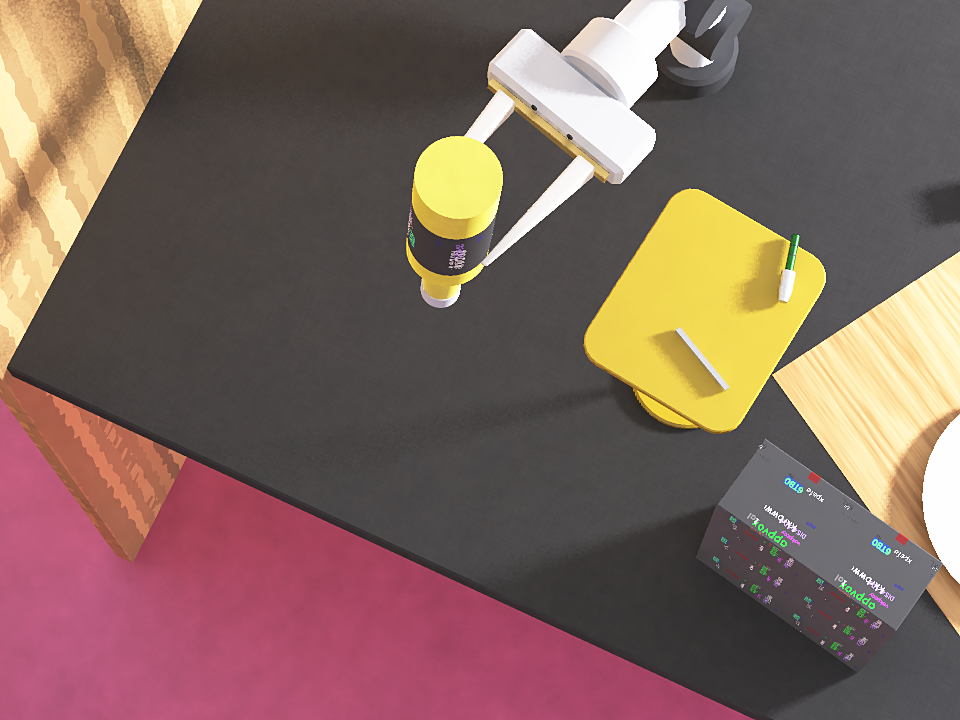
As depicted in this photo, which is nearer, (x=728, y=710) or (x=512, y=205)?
(x=512, y=205)

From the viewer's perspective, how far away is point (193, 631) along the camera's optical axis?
9.543 feet

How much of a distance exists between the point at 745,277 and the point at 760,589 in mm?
257

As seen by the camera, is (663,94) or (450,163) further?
(663,94)

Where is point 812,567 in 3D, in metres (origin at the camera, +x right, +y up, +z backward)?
(0.241, -0.150, -1.894)

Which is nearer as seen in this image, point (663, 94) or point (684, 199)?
point (684, 199)

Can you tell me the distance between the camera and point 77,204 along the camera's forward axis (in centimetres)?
214.3

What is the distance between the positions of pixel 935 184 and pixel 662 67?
0.814 ft

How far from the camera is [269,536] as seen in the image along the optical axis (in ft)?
9.634

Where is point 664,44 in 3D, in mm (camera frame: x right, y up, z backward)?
(136, 233, -1930)

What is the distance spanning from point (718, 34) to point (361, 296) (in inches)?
14.28

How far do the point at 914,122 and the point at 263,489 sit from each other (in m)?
0.625

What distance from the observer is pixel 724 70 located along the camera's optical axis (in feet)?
7.147

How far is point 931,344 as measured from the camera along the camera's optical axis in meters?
2.150

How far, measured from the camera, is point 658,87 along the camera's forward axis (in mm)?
2211

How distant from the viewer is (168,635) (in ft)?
9.540

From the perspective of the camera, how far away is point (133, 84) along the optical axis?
2148 millimetres
